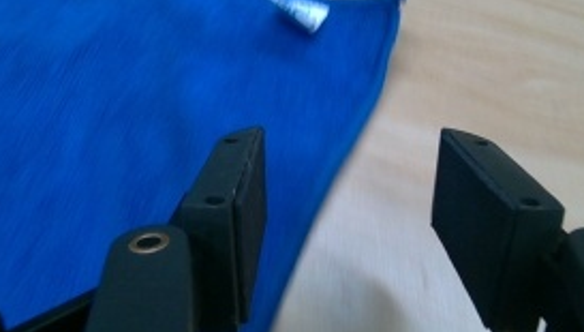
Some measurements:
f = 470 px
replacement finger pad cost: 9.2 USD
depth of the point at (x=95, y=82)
6.5 inches
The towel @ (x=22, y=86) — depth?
6.4 inches
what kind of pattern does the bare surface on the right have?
light wood grain
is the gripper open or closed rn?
open
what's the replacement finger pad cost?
9.2 USD
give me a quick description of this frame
Two black gripper fingers sit over a pale wooden surface partly covered by a blue cloth, with a small shiny silvery object near the top.
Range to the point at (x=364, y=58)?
6.8 inches
